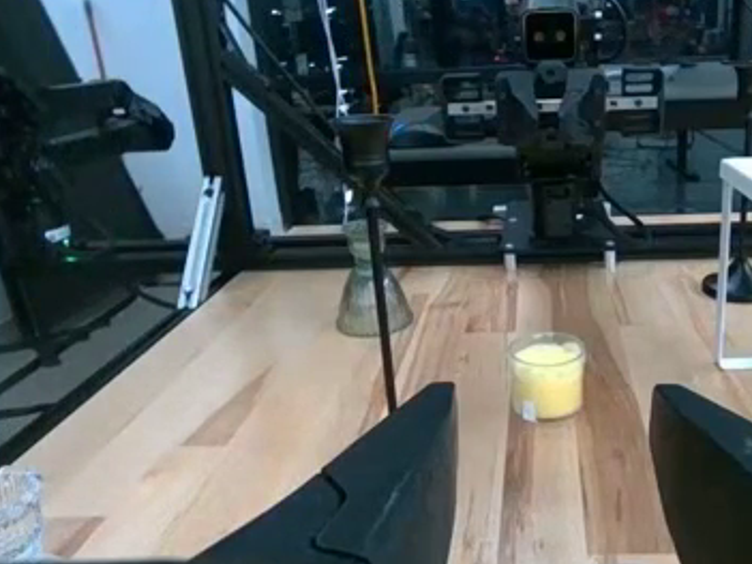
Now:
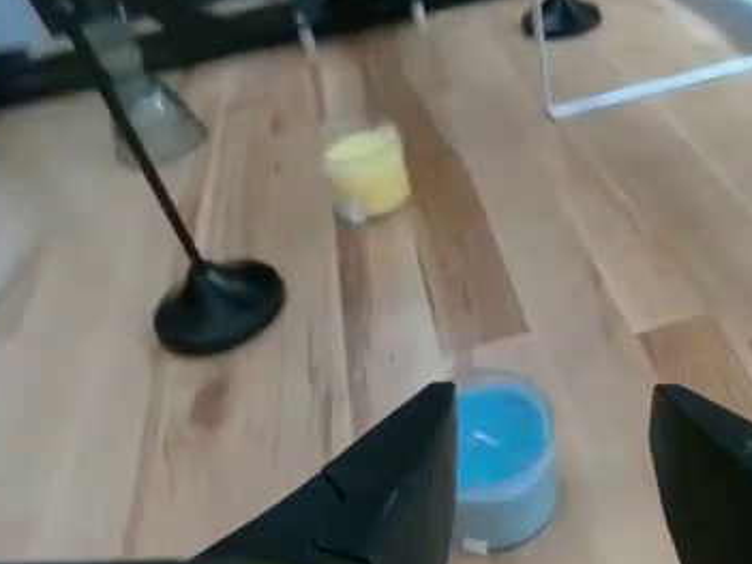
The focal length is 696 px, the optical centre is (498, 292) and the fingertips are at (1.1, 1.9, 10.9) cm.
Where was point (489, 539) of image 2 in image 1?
out of view
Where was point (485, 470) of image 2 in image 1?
out of view
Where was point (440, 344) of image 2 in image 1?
[588, 541]
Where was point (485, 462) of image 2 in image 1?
out of view
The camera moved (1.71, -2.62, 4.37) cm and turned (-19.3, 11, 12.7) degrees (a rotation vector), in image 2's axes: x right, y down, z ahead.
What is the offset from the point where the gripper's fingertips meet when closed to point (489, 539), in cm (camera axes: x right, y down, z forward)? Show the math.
In image 1: out of view, so can't triangulate
Depth ≈ 24.9 cm
Right of the camera = (x - centre x) * depth / focal length = (489 - 498) * 24.9 / 696 = -0.3 cm
Down from the camera = (y - centre y) * depth / focal length = (539 - 292) * 24.9 / 696 = 8.8 cm
Offset = (right, down, depth) - fingertips = (-0.3, 8.8, 24.9) - (1.1, 1.9, 10.9) = (-1.4, 6.9, 14.0) cm
Between the fingers? no
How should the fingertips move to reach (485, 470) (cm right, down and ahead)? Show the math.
In image 1: out of view, so can't triangulate
Depth ≈ 24.2 cm
Right of the camera = (x - centre x) * depth / focal length = (485 - 498) * 24.2 / 696 = -0.5 cm
Down from the camera = (y - centre y) * depth / focal length = (470 - 292) * 24.2 / 696 = 6.2 cm
Offset = (right, down, depth) - fingertips = (-0.5, 6.2, 24.2) - (1.1, 1.9, 10.9) = (-1.6, 4.3, 13.3) cm
Between the fingers? no
